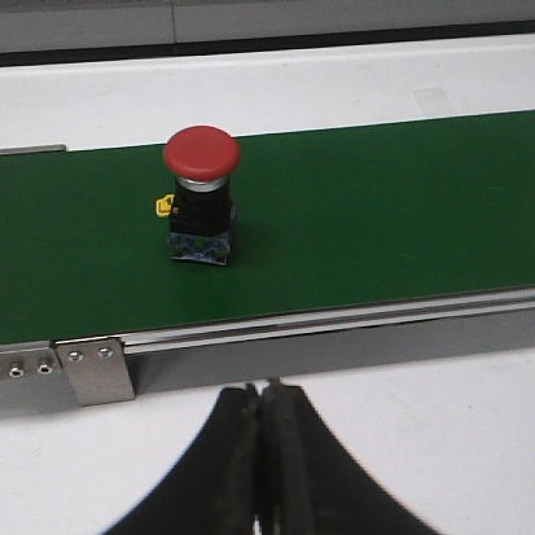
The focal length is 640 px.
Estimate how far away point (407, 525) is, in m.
0.068
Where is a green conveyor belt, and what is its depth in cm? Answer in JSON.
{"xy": [369, 214], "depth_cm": 39.6}
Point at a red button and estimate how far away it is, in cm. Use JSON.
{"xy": [202, 154], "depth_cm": 32.4}
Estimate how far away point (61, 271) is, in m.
0.367
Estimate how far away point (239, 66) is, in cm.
60.3
